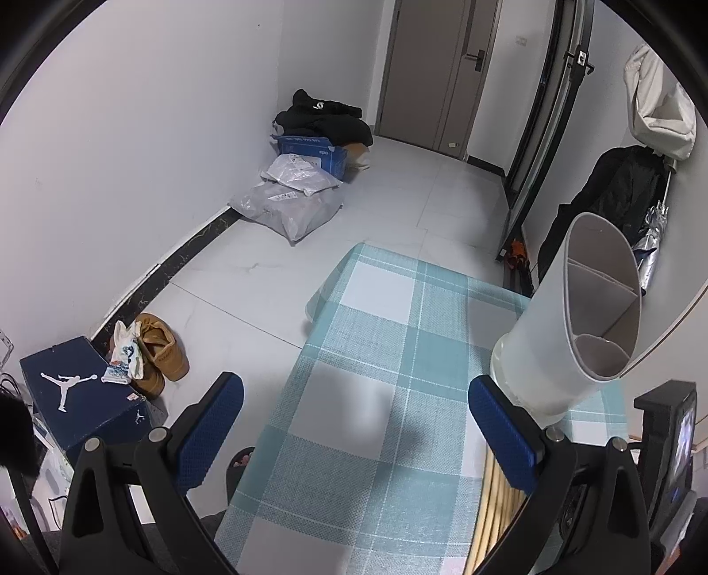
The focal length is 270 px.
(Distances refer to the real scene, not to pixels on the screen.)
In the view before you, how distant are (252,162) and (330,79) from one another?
86.8 centimetres

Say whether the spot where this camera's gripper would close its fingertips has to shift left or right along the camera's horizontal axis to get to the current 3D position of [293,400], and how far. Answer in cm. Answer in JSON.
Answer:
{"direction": "left", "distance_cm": 4.9}

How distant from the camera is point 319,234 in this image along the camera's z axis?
3.487 feet

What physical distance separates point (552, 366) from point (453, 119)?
2.476 metres

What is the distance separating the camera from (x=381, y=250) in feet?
1.166

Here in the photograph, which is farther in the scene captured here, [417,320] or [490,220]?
[490,220]

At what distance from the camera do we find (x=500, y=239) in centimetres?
125.3

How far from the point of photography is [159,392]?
1.820ft

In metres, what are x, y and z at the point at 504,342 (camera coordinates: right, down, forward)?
(0.151, 0.040, 0.242)

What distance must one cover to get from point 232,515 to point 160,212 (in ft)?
2.914

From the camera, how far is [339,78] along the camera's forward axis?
135.7 cm

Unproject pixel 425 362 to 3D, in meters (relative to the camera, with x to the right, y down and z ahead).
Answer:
(0.069, 0.058, 0.251)

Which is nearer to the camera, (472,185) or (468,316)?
(468,316)

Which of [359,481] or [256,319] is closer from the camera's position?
[359,481]

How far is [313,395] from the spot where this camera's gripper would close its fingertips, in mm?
100

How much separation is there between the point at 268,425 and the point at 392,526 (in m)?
0.125

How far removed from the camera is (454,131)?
1947mm

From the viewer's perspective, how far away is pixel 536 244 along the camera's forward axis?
1005 mm

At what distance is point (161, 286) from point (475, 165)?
2.499 m

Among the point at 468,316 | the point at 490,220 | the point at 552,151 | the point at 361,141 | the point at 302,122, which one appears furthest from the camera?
the point at 490,220

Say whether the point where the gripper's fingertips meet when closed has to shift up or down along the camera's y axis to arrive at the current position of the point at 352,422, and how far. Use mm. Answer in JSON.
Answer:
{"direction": "down", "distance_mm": 61}

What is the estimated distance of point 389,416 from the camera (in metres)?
0.212

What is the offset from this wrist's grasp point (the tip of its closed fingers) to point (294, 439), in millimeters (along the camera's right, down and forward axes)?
(-45, 71, 58)

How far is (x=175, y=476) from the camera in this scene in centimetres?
5.0

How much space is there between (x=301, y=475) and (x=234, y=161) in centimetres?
110.3

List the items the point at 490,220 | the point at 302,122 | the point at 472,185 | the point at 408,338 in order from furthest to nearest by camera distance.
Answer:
the point at 472,185
the point at 490,220
the point at 302,122
the point at 408,338

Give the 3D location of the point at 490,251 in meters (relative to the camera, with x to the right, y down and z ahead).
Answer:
(0.650, -0.243, 1.160)
